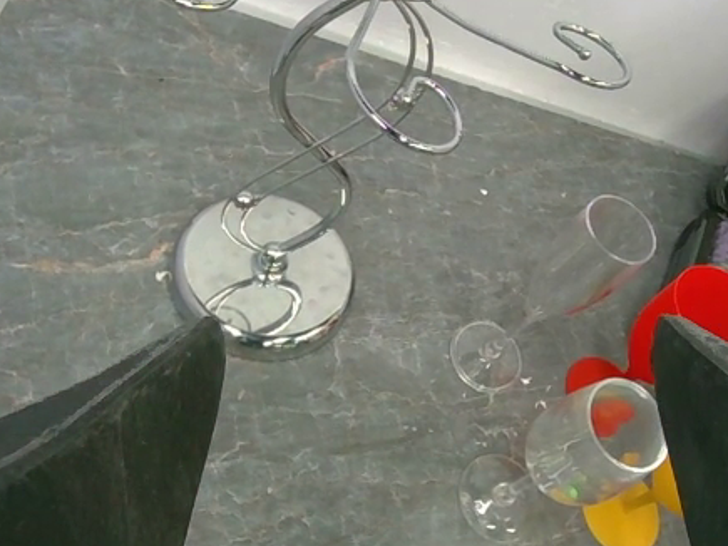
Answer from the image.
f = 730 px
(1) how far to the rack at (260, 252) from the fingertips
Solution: That's about 0.424 m.
